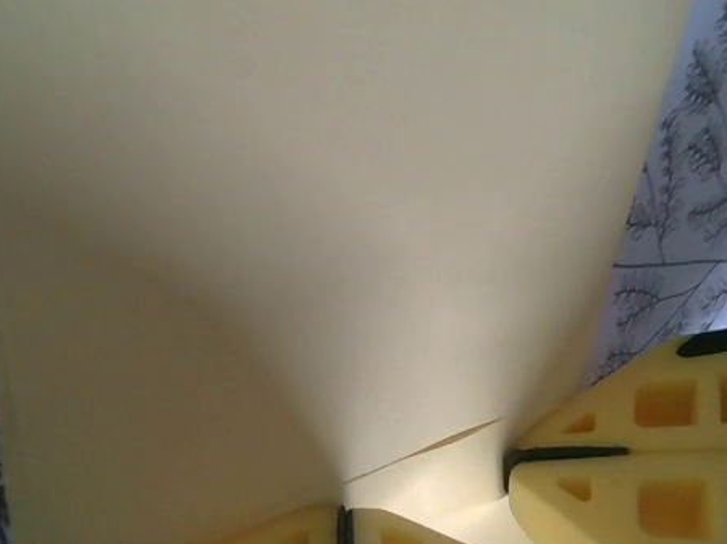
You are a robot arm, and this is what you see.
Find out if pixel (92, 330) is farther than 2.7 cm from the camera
Yes.

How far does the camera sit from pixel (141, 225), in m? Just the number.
0.060

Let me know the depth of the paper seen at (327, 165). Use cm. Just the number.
7.1

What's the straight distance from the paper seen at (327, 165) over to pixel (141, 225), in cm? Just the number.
2.2

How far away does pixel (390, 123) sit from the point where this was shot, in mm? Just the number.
75

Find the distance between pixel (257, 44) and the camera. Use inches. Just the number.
2.4

